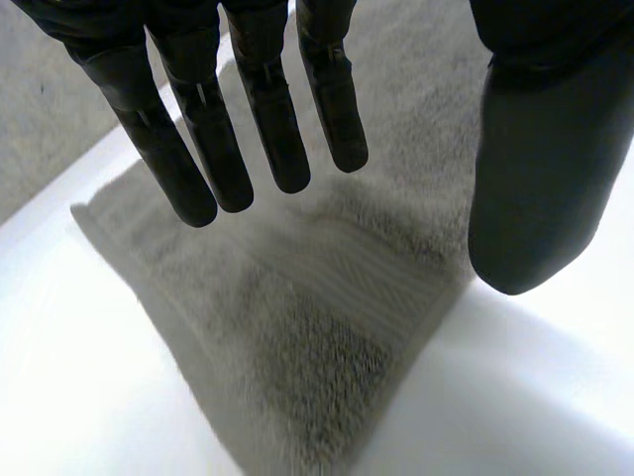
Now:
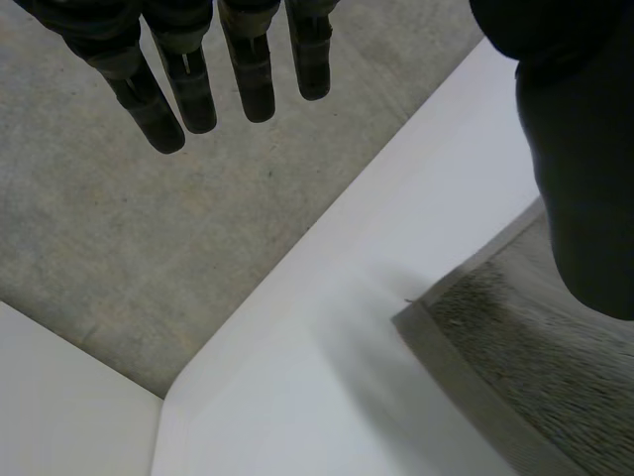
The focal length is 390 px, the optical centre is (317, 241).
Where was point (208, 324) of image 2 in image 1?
out of view
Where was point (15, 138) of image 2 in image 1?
out of view
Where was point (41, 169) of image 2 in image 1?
out of view
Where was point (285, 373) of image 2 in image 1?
[35, 259]
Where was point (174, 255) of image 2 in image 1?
out of view
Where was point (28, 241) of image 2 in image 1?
out of view
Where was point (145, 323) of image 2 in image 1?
out of view
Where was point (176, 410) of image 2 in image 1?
out of view
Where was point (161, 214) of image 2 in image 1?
out of view
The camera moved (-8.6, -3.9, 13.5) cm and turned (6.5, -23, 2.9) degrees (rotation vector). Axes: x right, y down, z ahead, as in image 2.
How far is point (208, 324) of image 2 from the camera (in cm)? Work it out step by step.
Match in image 1: out of view, so can't triangulate
Estimated depth ≈ 58.8 cm
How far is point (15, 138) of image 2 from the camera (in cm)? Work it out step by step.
Match in image 1: out of view, so can't triangulate
Estimated depth ≈ 47.4 cm
